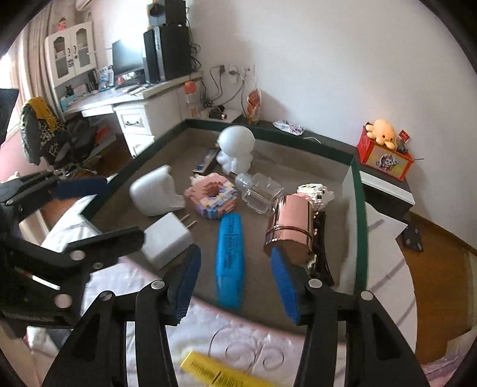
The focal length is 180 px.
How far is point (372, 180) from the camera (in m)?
0.738
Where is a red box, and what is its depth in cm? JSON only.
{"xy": [376, 156], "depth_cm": 74.9}
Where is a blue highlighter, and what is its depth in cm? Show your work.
Location: (229, 258)
Opposite edges: (215, 261), (244, 261)
Span in the image = 244 - 215 = 29 px
True span ≈ 2.6 cm
Depth = focal length · true span / span in the image = 180 · 2.6 / 29 = 16.1 cm
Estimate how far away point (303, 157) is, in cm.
25.1
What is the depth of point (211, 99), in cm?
113.5
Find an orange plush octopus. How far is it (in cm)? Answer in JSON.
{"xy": [380, 131], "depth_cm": 67.2}
